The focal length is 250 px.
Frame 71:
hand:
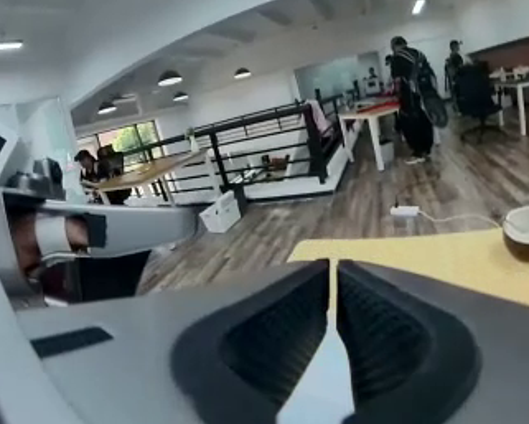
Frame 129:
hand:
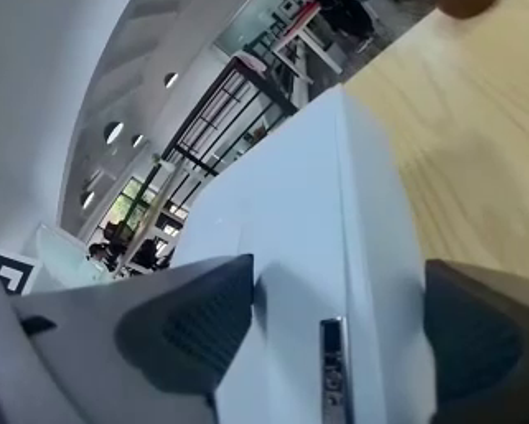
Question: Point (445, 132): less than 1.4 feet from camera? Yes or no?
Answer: yes

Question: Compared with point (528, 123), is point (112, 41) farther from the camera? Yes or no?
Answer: yes

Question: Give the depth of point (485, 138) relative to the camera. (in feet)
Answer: Around 0.4 feet.

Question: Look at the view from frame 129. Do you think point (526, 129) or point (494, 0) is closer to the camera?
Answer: The closer one is point (526, 129).

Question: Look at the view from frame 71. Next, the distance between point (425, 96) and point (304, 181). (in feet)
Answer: 6.0 feet

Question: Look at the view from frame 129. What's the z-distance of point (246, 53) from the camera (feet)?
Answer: Around 7.4 feet.

